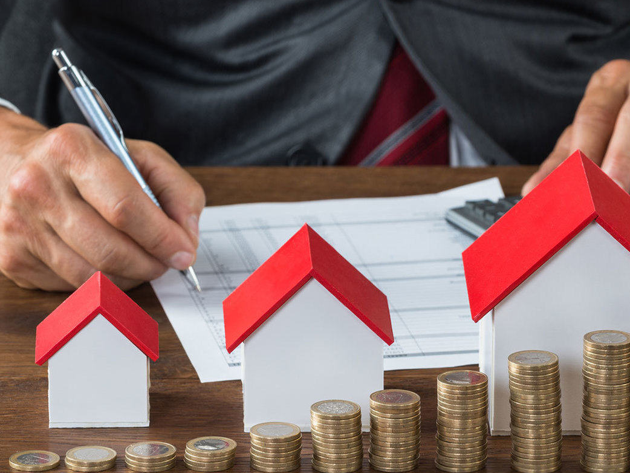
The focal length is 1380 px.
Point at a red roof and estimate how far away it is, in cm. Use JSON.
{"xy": [566, 221], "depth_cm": 57.5}
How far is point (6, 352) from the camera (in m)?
0.668
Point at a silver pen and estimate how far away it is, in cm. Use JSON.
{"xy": [103, 126], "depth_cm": 79.1}
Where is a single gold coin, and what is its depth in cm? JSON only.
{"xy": [34, 460], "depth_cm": 56.1}
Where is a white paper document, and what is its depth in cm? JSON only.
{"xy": [368, 245], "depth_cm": 83.3}
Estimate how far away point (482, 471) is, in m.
0.564
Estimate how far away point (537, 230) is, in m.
0.586
